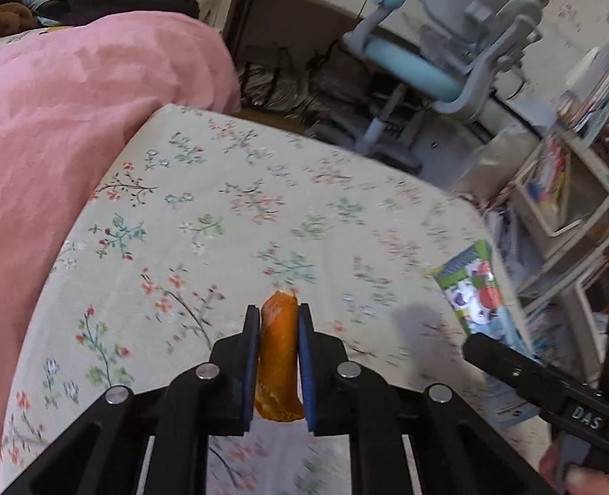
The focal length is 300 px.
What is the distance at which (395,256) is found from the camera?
11.41 inches

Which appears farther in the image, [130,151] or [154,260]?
[130,151]

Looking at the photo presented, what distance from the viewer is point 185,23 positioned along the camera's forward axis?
40.6cm

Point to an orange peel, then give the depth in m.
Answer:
(278,353), 0.103 m

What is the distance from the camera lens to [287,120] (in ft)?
4.187

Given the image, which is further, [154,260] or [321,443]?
[154,260]

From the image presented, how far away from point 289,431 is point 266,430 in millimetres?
14

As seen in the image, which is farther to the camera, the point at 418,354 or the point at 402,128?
the point at 402,128

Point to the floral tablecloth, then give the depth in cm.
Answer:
(192, 218), 22.0 cm

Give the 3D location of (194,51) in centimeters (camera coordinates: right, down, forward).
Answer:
(-18.0, -33.5, 39.5)

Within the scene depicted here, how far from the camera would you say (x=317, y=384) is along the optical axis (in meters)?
0.073

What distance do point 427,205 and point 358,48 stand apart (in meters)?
0.574

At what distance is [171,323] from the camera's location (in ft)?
0.544

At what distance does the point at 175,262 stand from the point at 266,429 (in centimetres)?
12.6

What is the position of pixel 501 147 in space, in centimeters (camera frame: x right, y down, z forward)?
(63.3, -30.7, 74.6)

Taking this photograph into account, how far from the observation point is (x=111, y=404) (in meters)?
0.056

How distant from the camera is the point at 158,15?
0.378m

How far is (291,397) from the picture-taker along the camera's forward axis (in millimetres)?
99

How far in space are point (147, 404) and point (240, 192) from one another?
0.216 m
